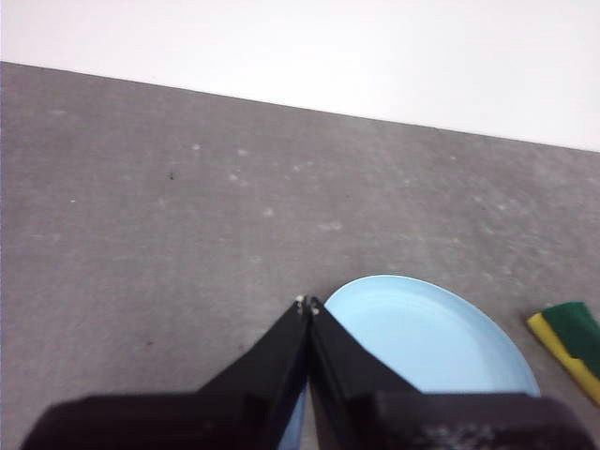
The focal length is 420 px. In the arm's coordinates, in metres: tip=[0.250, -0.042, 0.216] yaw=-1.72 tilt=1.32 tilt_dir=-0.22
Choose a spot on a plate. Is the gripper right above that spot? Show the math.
Plate: pixel (427, 338)
Where the gripper would land: below the image
Gap right in the image ~ 0.169 m
Gap up in the image ~ 0.181 m
Image right, in the arm's axes = (cos(yaw), sin(yaw)) = (cos(-1.72), sin(-1.72)) = (-0.149, -0.989)
Image up, in the arm's axes = (-sin(yaw), cos(yaw)) = (0.989, -0.149)
Move = gap right * image right + gap up * image up = 0.169 * (-0.149, -0.989) + 0.181 * (0.989, -0.149) = (0.154, -0.194) m
Goal = tip + move = (0.250, -0.042) + (0.154, -0.194) = (0.404, -0.236) m
Distance to move = sqrt(0.154**2 + (-0.194)**2) = 0.248 m
Lined up (within 0.02 m)? 0.248 >= 0.02, so no
